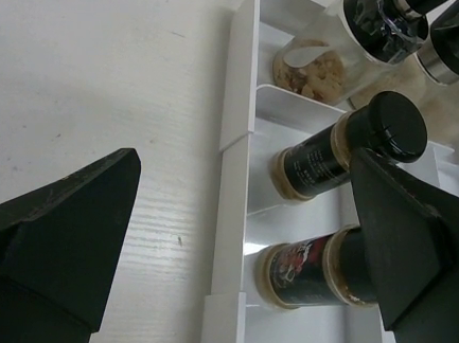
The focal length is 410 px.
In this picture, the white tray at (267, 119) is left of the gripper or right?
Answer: Right.
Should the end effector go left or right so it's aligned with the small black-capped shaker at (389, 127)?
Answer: Right.
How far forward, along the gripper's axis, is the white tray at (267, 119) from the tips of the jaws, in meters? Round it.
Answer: ~0.11 m.
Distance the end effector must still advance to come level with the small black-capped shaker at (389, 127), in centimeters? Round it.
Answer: ~5 cm.
